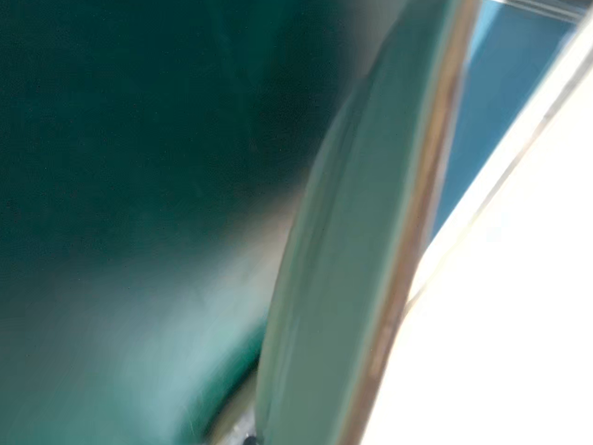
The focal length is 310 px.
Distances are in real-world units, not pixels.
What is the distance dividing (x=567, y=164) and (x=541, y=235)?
56 mm

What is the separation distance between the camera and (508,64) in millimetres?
252

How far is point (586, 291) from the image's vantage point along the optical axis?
11.17 inches

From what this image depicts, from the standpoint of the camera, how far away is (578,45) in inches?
8.56

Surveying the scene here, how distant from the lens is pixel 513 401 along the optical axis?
0.948 feet

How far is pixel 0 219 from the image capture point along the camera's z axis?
47 mm

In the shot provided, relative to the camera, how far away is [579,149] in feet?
0.88

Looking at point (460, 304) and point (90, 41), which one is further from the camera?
point (460, 304)

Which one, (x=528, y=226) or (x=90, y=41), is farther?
(x=528, y=226)

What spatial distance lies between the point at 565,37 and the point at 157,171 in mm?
263

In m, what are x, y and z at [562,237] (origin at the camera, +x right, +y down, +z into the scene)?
(0.222, 0.014, 0.284)

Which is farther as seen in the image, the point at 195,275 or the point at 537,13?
the point at 537,13

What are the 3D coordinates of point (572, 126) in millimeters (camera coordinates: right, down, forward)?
(207, -65, 268)

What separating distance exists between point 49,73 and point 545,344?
36.0 centimetres

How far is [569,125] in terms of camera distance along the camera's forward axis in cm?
26.8

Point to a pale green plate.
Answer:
(354,249)

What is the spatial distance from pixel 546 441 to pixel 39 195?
41.3cm

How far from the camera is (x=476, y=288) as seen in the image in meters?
0.30
